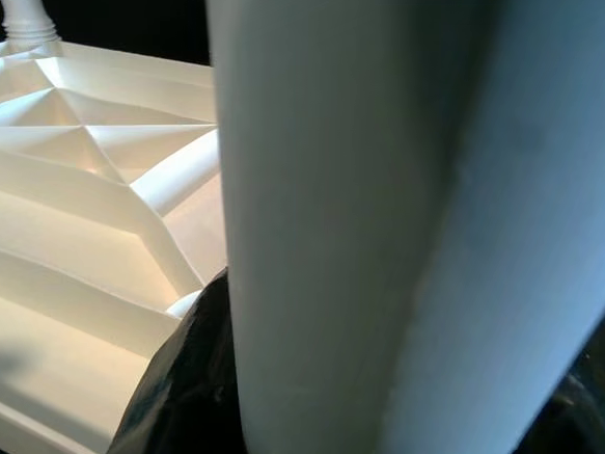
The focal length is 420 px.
**Question:** At what distance from the camera does the leg at (391, 223) appear in cm?
**Answer:** 4.7

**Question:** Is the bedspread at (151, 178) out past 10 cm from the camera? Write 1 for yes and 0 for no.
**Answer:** Not in this picture.

